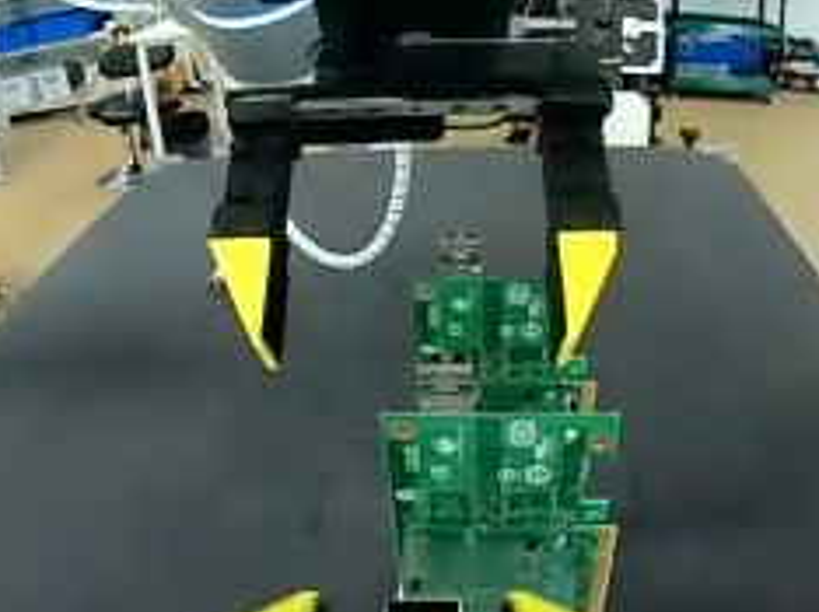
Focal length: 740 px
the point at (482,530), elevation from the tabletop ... 102 mm
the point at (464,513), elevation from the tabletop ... 110 mm
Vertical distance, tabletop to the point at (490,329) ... 125 mm
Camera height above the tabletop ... 272 mm
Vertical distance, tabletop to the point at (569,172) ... 189 mm
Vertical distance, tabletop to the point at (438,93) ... 208 mm
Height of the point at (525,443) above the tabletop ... 137 mm
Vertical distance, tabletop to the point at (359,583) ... 0 mm
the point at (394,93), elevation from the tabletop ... 208 mm
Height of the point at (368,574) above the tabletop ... 0 mm
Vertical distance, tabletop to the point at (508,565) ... 85 mm
